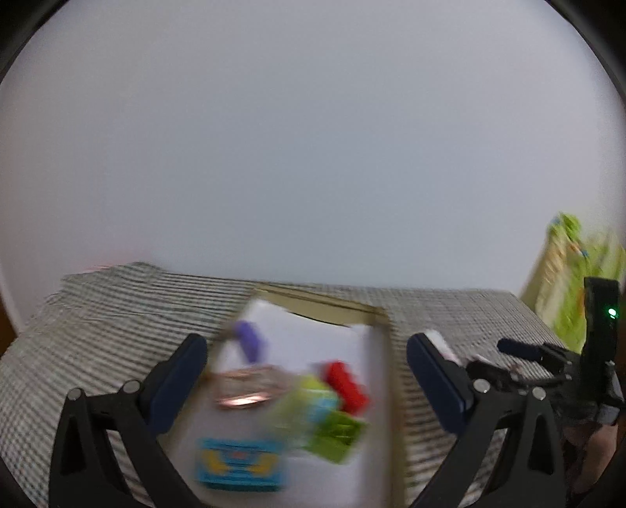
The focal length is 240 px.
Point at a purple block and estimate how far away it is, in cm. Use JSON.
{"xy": [250, 341], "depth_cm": 21.8}
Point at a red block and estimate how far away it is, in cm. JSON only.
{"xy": [351, 392], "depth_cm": 17.5}
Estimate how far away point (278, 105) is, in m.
0.297
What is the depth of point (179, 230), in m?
0.371
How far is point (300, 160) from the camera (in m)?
0.341
